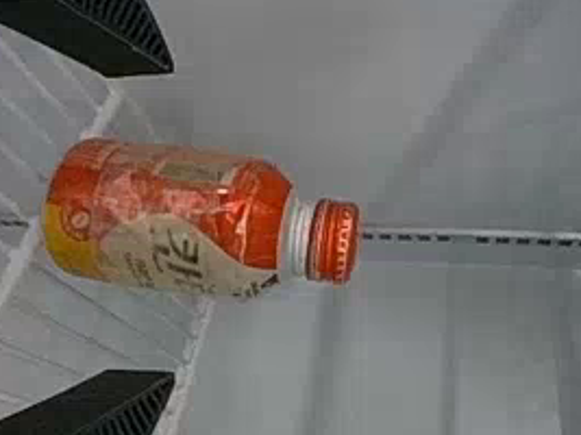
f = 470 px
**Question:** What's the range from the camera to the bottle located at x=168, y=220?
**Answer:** 19.4 cm

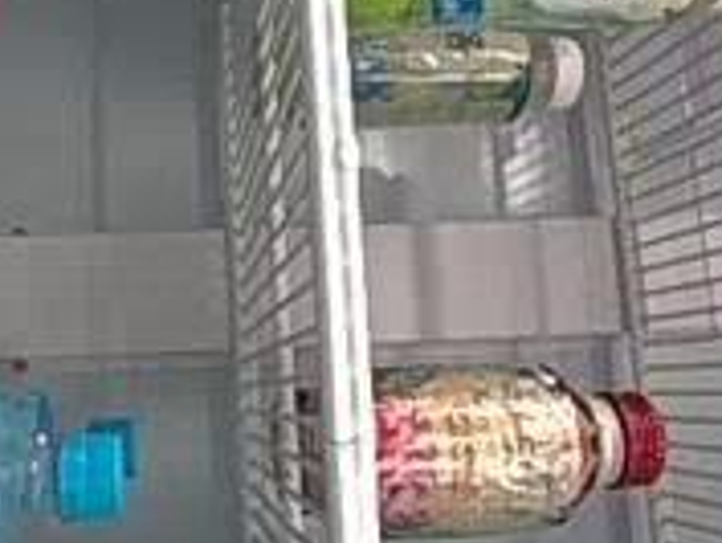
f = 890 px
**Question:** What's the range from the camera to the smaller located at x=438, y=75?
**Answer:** 48.1 cm

